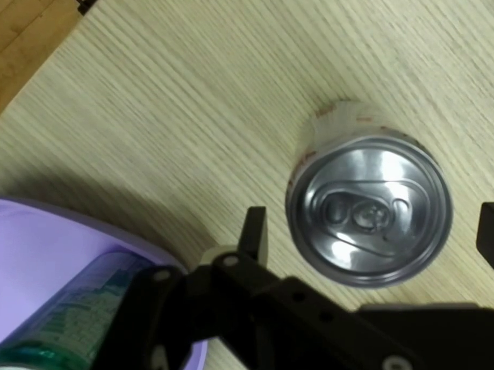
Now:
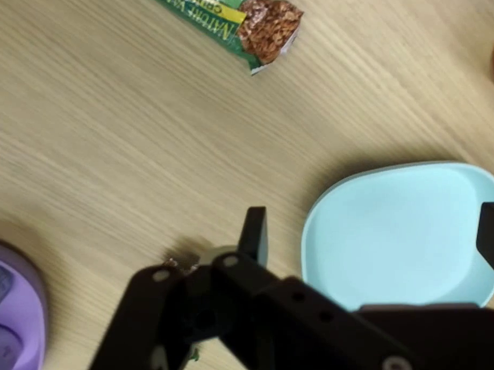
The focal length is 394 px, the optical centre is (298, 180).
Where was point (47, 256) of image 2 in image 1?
hidden
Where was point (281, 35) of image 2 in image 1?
out of view
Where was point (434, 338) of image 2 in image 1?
on the gripper
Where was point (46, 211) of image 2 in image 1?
hidden
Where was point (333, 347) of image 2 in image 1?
on the gripper
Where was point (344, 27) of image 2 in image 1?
out of view
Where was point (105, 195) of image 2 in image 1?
hidden
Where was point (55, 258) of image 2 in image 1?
hidden
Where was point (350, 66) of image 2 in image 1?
out of view
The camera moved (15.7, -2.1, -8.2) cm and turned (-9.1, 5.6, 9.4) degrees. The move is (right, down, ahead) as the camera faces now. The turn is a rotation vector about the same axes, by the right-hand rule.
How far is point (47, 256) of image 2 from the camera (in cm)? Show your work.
Match in image 1: hidden, so can't triangulate
Depth ≈ 34.8 cm
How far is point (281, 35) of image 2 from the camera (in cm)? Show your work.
Match in image 1: out of view, so can't triangulate
Depth ≈ 26.9 cm
